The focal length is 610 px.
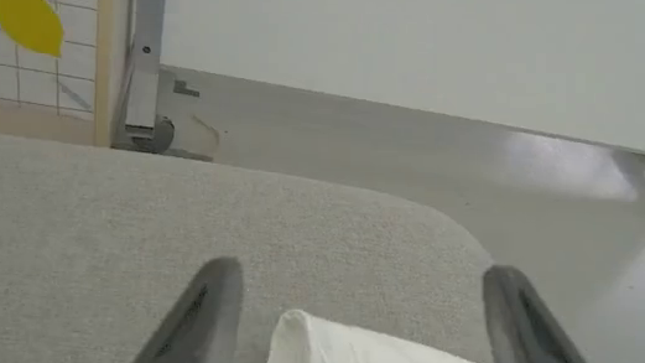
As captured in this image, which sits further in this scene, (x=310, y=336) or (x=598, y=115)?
(x=598, y=115)

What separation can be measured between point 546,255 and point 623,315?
0.15 metres

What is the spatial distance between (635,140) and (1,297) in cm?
124.6

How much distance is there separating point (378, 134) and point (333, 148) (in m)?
0.13

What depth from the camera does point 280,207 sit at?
373 millimetres

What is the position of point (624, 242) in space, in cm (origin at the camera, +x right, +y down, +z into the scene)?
(56.4, 11.4, 111.3)

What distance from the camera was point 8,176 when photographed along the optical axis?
32.7cm

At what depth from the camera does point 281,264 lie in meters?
0.33

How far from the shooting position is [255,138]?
41.96 inches

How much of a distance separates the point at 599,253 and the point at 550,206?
0.429 feet

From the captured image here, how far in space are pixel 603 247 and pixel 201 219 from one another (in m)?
0.95

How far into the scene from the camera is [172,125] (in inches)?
40.37

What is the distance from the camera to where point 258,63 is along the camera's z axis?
104.1cm

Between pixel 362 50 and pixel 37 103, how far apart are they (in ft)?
1.68

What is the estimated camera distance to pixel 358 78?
1.08 meters

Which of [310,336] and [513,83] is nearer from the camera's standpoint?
[310,336]

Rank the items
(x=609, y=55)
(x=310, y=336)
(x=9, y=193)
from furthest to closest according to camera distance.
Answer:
(x=609, y=55), (x=9, y=193), (x=310, y=336)

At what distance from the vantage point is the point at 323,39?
3.370 feet

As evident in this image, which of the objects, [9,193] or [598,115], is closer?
[9,193]

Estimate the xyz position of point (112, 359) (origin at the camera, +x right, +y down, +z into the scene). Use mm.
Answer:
(-86, 74, 248)

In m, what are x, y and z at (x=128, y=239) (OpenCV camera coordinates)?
(-0.098, 0.030, 0.311)

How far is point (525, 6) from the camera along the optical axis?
1.03m

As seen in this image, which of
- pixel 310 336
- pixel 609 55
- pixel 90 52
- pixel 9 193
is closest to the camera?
pixel 310 336
